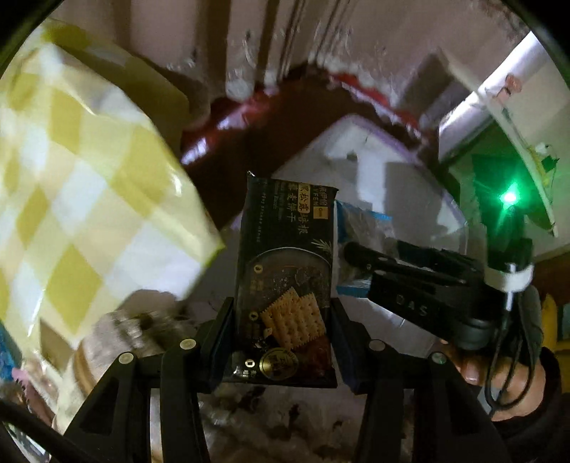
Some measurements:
How much extra distance from the camera does pixel x=150, y=202 have compared with the black cracker packet near x=287, y=281? -> 2.9 cm
What's the depth of pixel x=254, y=307 in this frame? -> 10.6 cm
Report the depth value at pixel x=238, y=148. -> 97.8 cm
